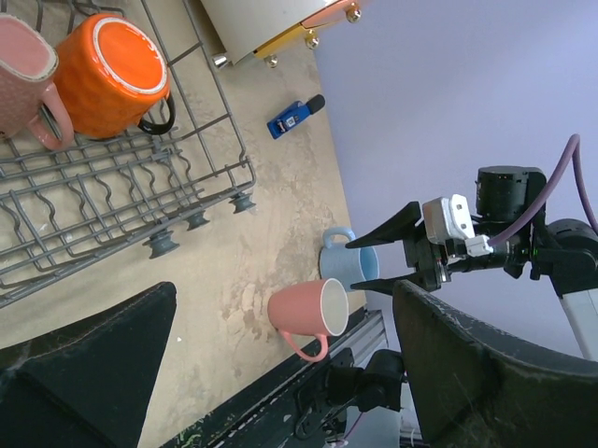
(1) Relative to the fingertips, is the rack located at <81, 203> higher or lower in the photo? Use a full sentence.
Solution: In the photo, the rack located at <81, 203> appears higher than the fingertips.
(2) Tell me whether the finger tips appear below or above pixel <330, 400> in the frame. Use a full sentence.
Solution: The finger tips appear above pixel <330, 400> in the frame.
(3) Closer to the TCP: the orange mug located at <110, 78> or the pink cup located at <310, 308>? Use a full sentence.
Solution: Of the two candidates, the orange mug located at <110, 78> and the pink cup located at <310, 308>, the one nearest the TCP is the orange mug.
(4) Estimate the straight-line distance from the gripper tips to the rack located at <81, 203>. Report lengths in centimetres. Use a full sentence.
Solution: The gap between the jaw tips and the rack is about 29.2 centimetres.
